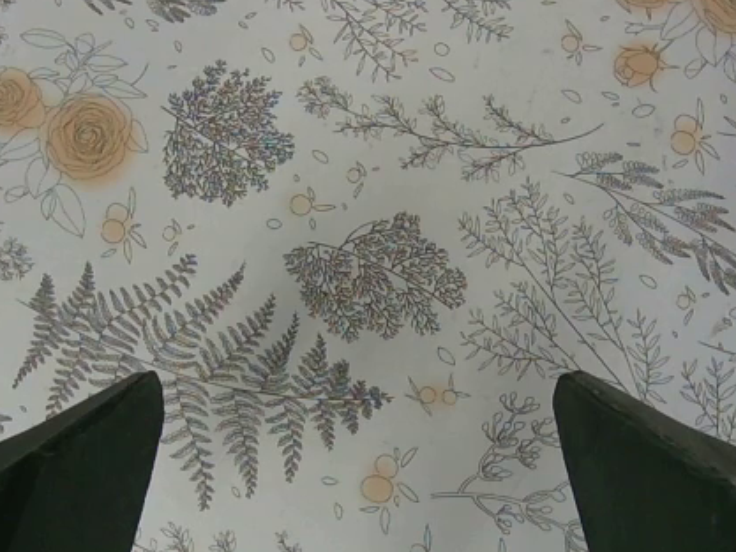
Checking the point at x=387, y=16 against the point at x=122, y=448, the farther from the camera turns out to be the point at x=387, y=16.
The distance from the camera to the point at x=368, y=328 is 11.3 inches.
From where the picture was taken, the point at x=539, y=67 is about 11.8 inches away.
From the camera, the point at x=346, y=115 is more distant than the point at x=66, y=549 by 7.8 inches.
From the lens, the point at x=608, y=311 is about 11.3 inches away.
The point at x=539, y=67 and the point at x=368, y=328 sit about 5.3 inches from each other.
